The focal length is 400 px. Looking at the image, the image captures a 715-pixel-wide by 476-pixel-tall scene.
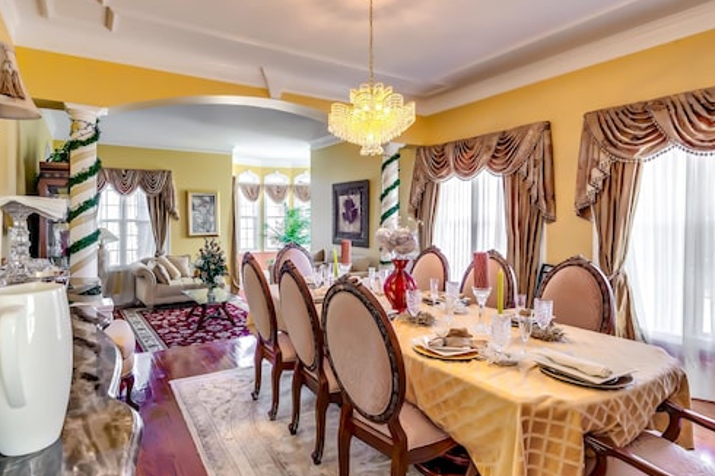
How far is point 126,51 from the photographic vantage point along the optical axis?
3.26 meters

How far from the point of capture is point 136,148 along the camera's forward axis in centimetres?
689

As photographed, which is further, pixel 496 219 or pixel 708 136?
pixel 496 219

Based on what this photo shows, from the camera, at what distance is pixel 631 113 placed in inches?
130

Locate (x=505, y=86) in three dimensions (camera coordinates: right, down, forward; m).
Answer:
(1.51, -1.57, 4.29)

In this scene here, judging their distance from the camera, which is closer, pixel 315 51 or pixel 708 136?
pixel 708 136

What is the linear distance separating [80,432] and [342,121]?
2783mm

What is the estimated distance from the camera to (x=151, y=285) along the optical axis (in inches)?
233

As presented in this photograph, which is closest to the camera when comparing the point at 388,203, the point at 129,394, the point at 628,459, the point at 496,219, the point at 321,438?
the point at 628,459

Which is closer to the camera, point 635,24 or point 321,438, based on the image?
point 321,438

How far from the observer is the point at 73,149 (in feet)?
10.6

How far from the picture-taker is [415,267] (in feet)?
12.0

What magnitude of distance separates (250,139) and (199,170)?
1277 millimetres

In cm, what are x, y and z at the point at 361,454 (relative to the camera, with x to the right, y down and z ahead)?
(1, 125, 239)

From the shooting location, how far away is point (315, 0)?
2.71 meters

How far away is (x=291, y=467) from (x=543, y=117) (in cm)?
364

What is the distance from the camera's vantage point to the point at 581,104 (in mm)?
3694

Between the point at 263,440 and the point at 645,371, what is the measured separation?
78.1 inches

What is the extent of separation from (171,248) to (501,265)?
20.4ft

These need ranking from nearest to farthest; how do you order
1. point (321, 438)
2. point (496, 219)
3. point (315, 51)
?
1. point (321, 438)
2. point (315, 51)
3. point (496, 219)

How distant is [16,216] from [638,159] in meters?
3.89

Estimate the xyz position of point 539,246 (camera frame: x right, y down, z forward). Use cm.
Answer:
(171, 7, 404)

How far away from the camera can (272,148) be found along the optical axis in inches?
320
